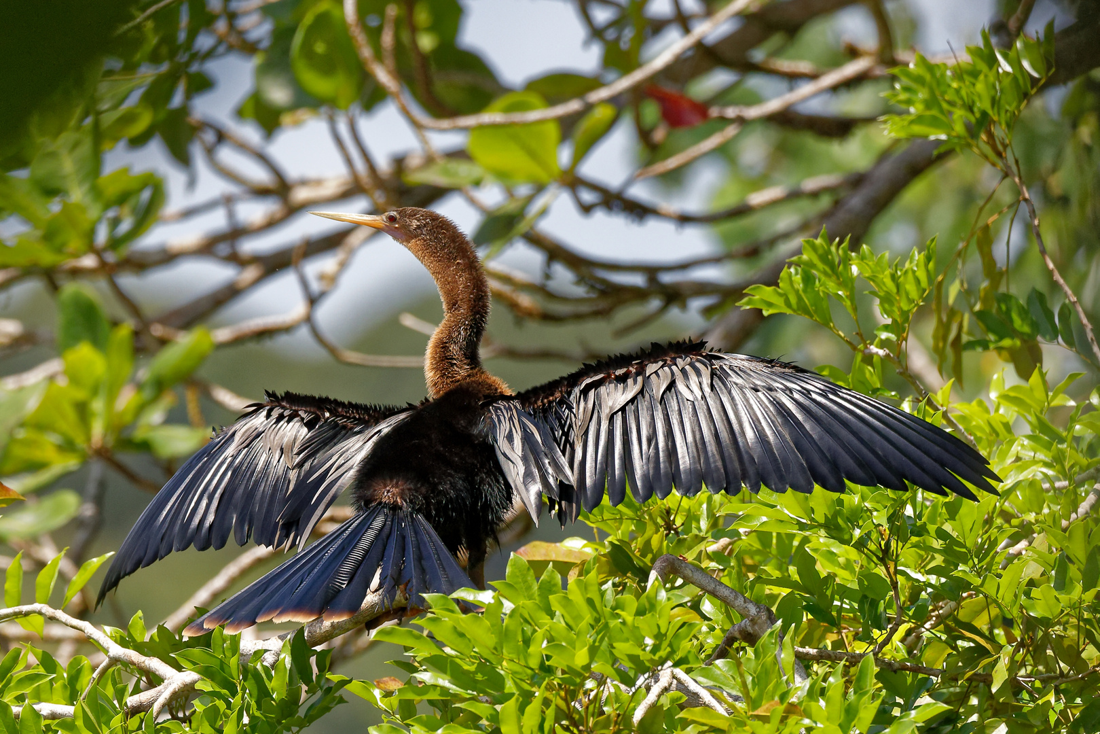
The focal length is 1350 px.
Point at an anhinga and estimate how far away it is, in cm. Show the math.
Position in the image: (508, 452)
Endpoints: (145, 512), (977, 452)
Apparent size = √((977 − 145)² + (512 − 452)²) = 834 px
Real size ≈ 82.0 cm
Depth = focal length × real size ÷ apparent size = 1350 × 82.0 ÷ 834 = 132.7 cm
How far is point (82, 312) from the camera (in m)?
1.950
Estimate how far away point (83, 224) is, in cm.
192.3
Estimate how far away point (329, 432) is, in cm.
146.2
